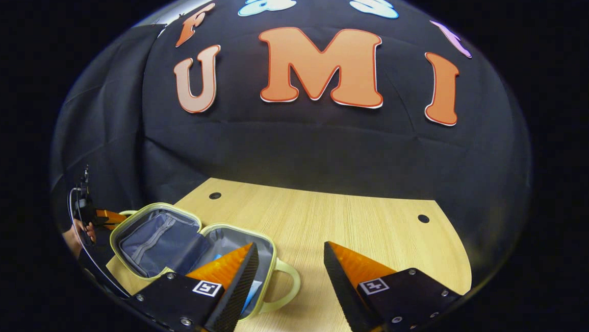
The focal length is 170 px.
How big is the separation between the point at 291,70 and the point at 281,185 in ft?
1.541

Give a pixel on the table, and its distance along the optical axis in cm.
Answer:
[347,221], 47.3 cm

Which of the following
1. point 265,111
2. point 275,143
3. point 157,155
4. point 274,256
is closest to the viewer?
point 274,256

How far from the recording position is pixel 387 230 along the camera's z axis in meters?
0.415

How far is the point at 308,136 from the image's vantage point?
49.8 cm

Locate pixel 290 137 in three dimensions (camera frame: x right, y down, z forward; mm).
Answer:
(-11, -104, 513)

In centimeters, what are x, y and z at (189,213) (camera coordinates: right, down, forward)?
(-30.4, 15.2, 38.4)

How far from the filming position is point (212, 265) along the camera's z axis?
8.9 cm

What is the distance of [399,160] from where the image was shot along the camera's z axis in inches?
18.22

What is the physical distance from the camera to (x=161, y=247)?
0.274 meters

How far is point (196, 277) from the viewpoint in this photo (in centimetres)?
6.8

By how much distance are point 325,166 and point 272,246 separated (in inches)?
13.39

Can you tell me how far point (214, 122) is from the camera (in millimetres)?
538

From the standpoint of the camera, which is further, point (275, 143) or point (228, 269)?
point (275, 143)

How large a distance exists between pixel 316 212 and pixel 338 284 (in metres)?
0.443

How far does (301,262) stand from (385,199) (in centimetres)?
43.3

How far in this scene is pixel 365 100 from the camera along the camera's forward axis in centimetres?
39.2

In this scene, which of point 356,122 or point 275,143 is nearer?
point 356,122
